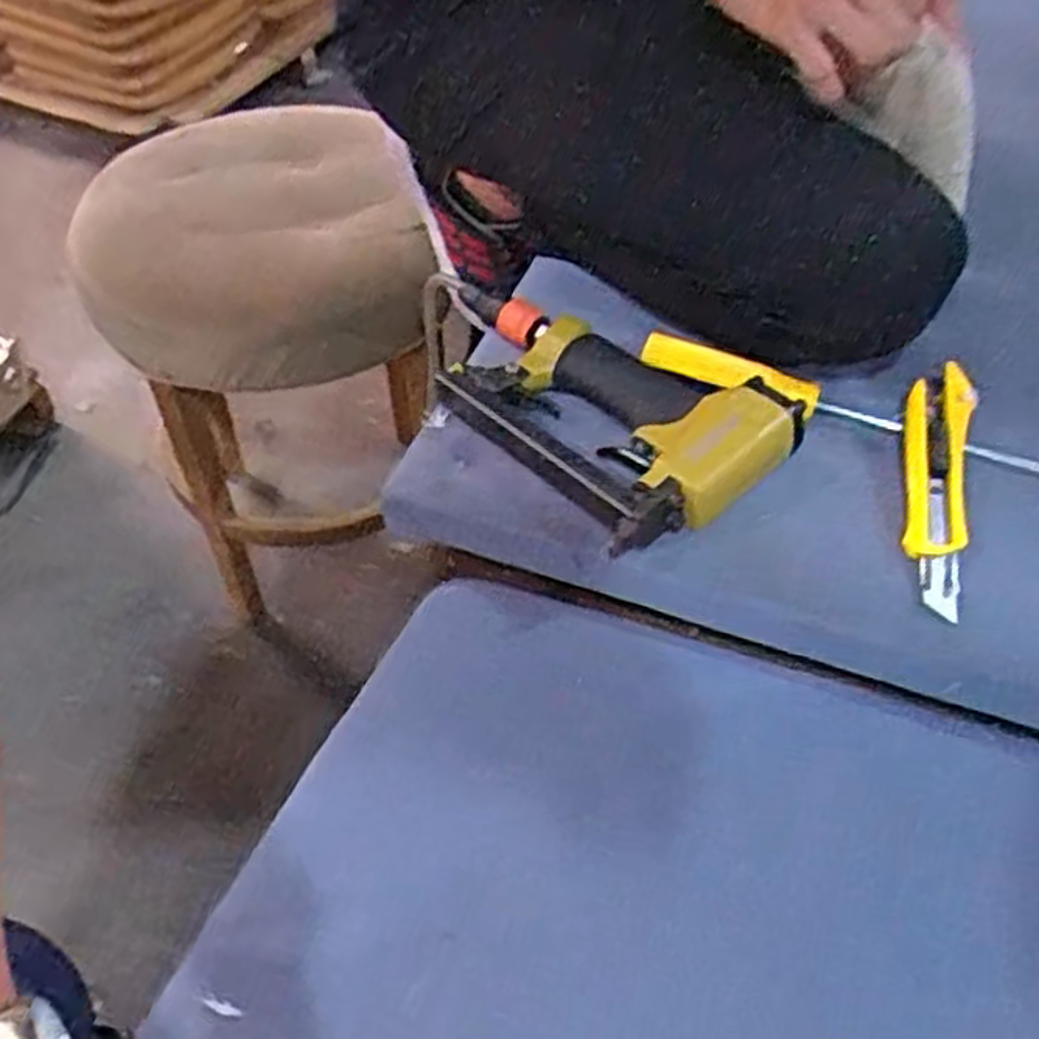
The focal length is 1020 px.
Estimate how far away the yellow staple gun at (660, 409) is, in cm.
64.1
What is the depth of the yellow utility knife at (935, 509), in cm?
57.8
